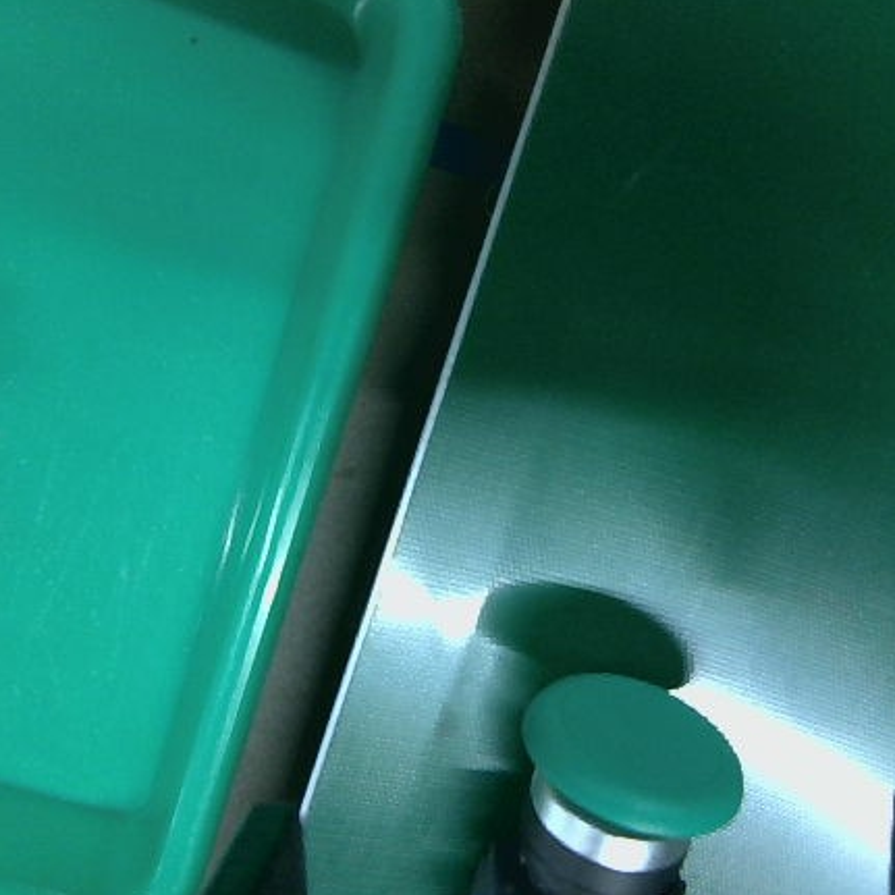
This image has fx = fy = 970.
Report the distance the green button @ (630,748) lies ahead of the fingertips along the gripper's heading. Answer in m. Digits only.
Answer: 0.008
